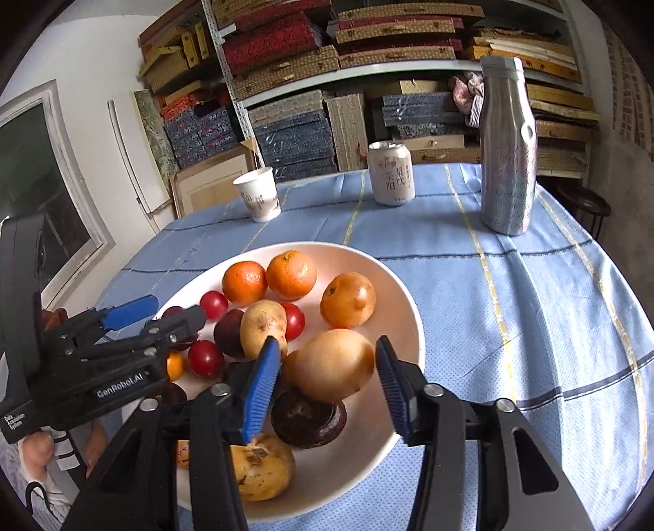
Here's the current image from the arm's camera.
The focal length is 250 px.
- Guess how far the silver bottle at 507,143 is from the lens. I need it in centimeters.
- about 18.7 cm
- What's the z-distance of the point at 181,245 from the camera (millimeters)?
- about 456 mm
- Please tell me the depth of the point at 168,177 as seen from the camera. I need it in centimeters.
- about 129.7 cm
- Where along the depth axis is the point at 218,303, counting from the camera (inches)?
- about 8.9 in
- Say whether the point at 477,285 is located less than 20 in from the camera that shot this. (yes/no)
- yes
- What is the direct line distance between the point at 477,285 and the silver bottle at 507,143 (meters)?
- about 0.158 m
